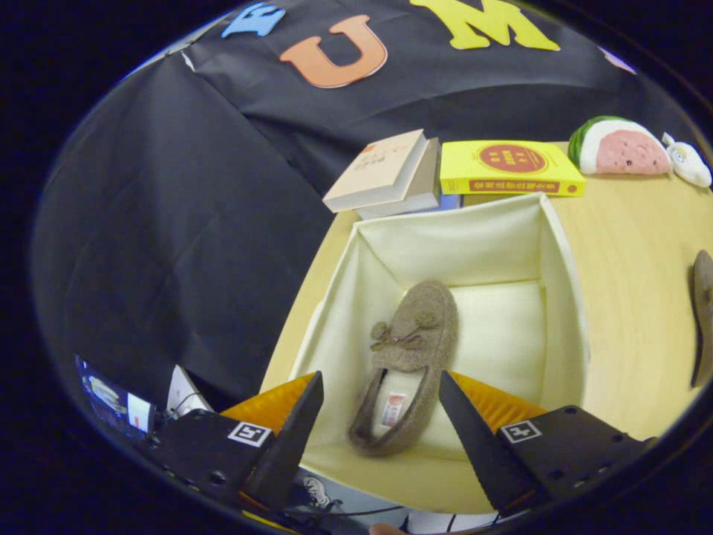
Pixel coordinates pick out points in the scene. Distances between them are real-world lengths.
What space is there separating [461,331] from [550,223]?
0.607 ft

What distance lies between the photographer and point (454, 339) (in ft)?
0.740

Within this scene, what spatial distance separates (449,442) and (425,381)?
9.4 centimetres

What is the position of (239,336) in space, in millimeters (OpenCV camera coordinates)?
(-476, 309, 837)

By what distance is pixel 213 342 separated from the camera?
0.764m

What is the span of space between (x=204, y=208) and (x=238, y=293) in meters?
0.377

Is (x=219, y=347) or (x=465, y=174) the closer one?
(x=465, y=174)

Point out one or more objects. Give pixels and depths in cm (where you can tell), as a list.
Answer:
- brown shoe (408, 357): 22.5 cm
- open storage box (564, 298): 11.6 cm
- table (634, 245)

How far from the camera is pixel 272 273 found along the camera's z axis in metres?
0.901

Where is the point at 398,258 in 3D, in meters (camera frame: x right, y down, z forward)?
(0.048, -0.012, 0.273)

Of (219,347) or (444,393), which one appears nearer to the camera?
(444,393)

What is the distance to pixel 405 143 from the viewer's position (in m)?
0.475

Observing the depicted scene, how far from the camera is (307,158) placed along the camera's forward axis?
2.753ft

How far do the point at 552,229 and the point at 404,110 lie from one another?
27.46 inches

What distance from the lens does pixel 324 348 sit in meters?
0.196

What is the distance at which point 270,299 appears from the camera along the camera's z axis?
0.912 metres

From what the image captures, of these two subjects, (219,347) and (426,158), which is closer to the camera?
(426,158)

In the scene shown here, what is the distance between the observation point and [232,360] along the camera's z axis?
0.813m
